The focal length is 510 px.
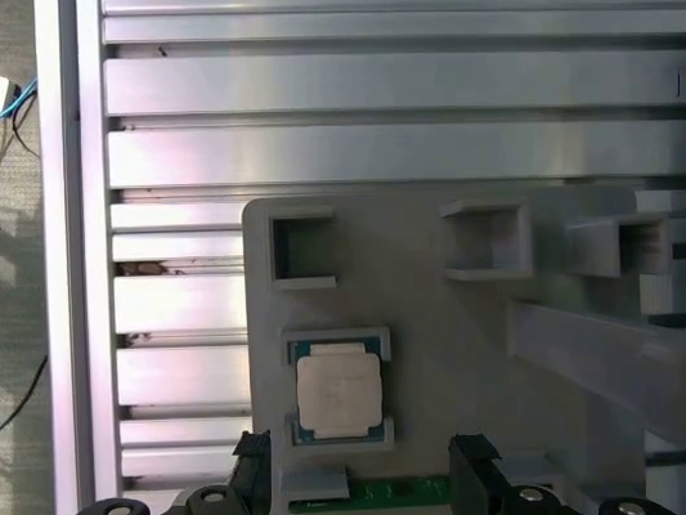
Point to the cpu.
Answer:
(340,392)

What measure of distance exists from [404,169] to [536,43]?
0.339 ft

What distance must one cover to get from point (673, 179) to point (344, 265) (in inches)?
7.68

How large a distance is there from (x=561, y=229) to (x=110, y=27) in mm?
271

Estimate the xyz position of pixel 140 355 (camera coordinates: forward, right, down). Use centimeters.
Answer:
(27.7, -11.1, 5.4)

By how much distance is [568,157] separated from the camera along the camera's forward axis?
0.942 ft

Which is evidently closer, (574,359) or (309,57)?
(574,359)

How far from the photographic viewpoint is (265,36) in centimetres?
27.7

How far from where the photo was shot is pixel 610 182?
0.949ft

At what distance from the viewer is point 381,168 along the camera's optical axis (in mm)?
281

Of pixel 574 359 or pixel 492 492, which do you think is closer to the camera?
pixel 492 492

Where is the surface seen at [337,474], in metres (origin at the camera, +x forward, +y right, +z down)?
(0.268, -0.003, 0.115)

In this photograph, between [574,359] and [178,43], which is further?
[178,43]

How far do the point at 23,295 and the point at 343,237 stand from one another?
106.3 cm

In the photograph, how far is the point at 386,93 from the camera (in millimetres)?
281

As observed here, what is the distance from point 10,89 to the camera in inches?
41.36

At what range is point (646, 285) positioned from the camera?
11.46 inches

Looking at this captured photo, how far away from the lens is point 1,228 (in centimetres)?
107.2
